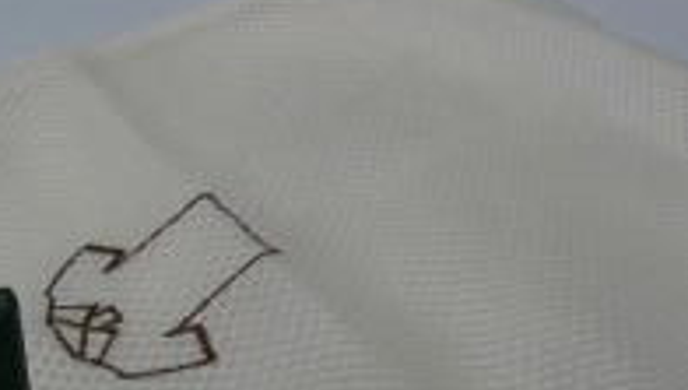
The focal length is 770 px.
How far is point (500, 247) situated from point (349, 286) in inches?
1.88

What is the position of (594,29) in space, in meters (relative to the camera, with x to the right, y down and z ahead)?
(0.097, -0.063, 0.305)

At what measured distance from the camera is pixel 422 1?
32.7 cm

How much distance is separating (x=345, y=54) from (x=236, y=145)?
7.1 centimetres

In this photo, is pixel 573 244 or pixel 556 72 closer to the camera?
pixel 573 244

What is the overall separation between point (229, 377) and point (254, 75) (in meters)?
0.14

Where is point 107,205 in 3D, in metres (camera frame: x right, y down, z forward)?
(-0.074, 0.004, 0.237)

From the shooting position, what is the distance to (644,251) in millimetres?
225

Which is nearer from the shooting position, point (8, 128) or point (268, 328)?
point (268, 328)

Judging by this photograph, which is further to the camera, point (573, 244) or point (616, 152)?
point (616, 152)

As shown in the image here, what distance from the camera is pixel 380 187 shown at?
24.4 cm

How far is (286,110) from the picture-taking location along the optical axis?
277 millimetres

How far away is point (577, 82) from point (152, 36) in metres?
0.17

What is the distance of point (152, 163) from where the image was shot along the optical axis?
250 mm

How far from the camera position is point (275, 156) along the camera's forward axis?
255mm

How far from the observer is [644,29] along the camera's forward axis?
33.4 centimetres

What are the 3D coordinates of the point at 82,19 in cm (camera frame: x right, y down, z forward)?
(-11.5, -7.6, 34.5)

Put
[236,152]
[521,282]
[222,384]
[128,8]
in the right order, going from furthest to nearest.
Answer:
[128,8] > [236,152] > [521,282] > [222,384]

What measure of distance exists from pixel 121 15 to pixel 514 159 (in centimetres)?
19.2

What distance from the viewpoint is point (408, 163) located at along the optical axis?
255 mm

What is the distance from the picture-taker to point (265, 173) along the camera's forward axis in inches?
9.75

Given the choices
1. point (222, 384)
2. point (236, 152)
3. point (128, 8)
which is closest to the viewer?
point (222, 384)

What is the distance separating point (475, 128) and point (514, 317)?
86 mm
